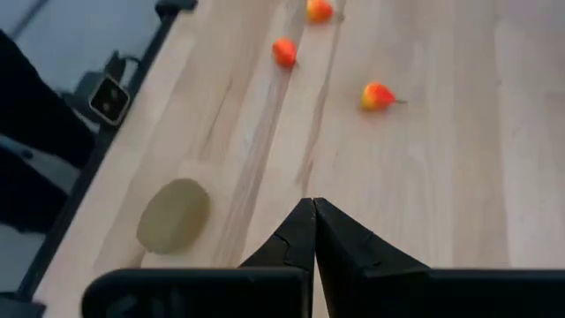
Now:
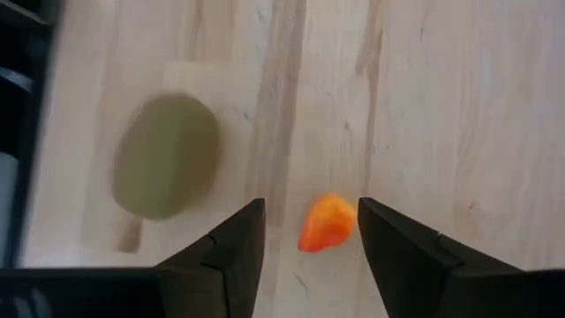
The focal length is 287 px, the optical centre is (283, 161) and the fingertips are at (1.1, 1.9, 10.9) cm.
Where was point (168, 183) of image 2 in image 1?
[175, 229]
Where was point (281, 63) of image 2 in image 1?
[253, 170]
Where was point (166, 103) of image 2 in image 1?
[183, 184]
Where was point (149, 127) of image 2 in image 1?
[170, 196]
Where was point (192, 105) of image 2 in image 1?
[197, 188]
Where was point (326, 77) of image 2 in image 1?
[278, 182]
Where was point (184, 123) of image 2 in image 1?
[191, 197]
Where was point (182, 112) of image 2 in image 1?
[190, 189]
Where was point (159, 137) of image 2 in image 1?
[175, 202]
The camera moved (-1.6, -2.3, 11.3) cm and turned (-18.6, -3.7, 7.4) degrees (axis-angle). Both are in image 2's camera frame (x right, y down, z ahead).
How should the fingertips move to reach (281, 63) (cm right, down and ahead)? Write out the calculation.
Same point in image 1: (253, 170)
Lens distortion: small
Without the rotation = (253, 170) rotated by (18.6, 3.7, -7.4) degrees = (266, 78)
Disparity in x = 266 - 281 = -15 px
Pixels from centre = 266 - 283 = -17 px
Depth = (focal length * move right - pixels from centre * move ahead) / disparity = (287 * (-1.6) - (-17) * 11.3) / (-15) = (-459.2 - (-192.1)) / (-15) = -267.1 / (-15) = 17.8 cm
Right of the camera = (x - centre x) * depth / focal length = (281 - 283) * 17.8 / 287 = -0.1 cm
Down from the camera = (y - centre y) * depth / focal length = (63 - 161) * 17.8 / 287 = -6.1 cm
From the fingertips = (right, down, depth) - fingertips = (-0.1, -6.1, 17.8) - (1.1, 1.9, 10.9) = (-1.2, -8.0, 6.9) cm
Is that point where the fingertips would close? no
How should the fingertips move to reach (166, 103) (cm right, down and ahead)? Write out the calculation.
Same point in image 1: (183, 184)
Lens distortion: small
Without the rotation = (183, 184) rotated by (18.6, 3.7, -7.4) degrees = (199, 102)
Disparity in x = 199 - 166 = 33 px
Pixels from centre = 199 - 283 = -84 px
Depth = (focal length * move right - pixels from centre * move ahead) / disparity = (287 * (-1.6) - (-84) * 11.3) / 33 = (-459.2 - (-949.2)) / 33 = 490 / 33 = 14.8 cm
Right of the camera = (x - centre x) * depth / focal length = (166 - 283) * 14.8 / 287 = -6.0 cm
Down from the camera = (y - centre y) * depth / focal length = (103 - 161) * 14.8 / 287 = -3.0 cm
From the fingertips = (right, down, depth) - fingertips = (-6.0, -3.0, 14.8) - (1.1, 1.9, 10.9) = (-7.1, -4.9, 3.9) cm
Is that point where the fingertips would close? no
